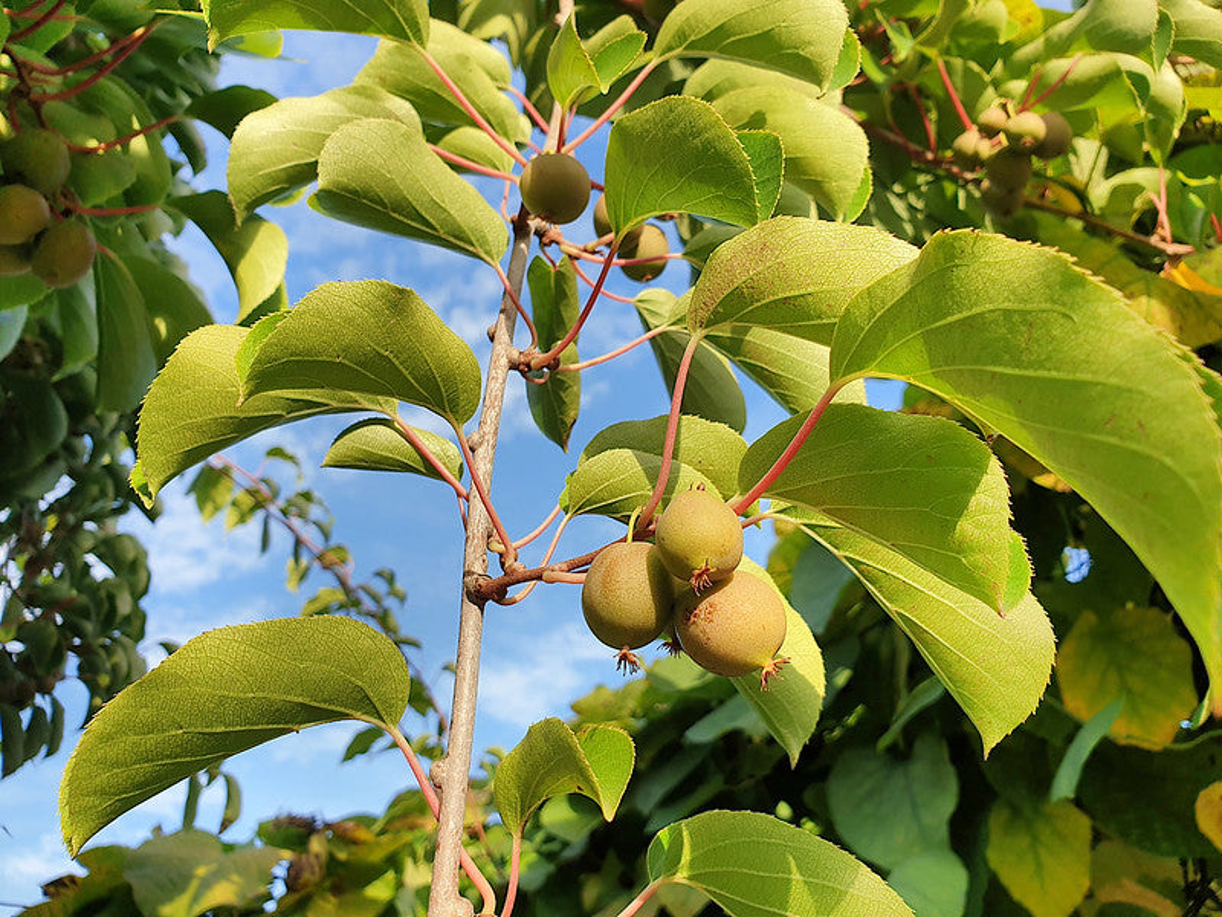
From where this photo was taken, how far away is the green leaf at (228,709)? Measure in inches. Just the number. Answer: 12.6
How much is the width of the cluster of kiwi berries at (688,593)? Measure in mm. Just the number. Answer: 46
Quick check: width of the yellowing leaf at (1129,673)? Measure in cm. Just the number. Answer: 6.0
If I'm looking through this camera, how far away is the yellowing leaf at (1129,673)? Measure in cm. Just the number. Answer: 60.3
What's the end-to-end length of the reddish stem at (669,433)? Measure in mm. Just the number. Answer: 49
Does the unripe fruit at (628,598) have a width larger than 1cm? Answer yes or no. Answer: Yes.
